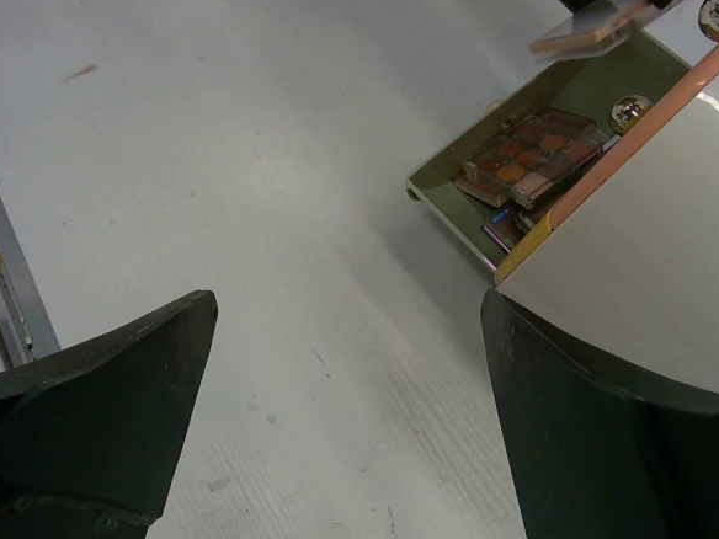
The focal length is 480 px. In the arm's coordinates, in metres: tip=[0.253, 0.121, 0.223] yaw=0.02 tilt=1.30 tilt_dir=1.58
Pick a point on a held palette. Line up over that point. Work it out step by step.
Held palette: pixel (605, 25)
Going straight down, the gripper lands at: (349, 393)
Gap right in the picture ~ 0.131 m
Gap up in the picture ~ 0.166 m
Picture right, in the arm's axes = (cos(yaw), sin(yaw)) = (cos(0.02), sin(0.02)) = (1.000, 0.020)
Picture up, in the arm's axes = (-sin(yaw), cos(yaw)) = (-0.020, 1.000)
Move = gap right * picture right + gap up * picture up = 0.131 * (1.000, 0.020) + 0.166 * (-0.020, 1.000) = (0.128, 0.169) m
New position = tip + move = (0.253, 0.121) + (0.128, 0.169) = (0.381, 0.290) m
Distance to move = sqrt(0.128**2 + 0.169**2) = 0.212 m
Lined up before the move (within 0.02 m)? 0.212 >= 0.02, so no
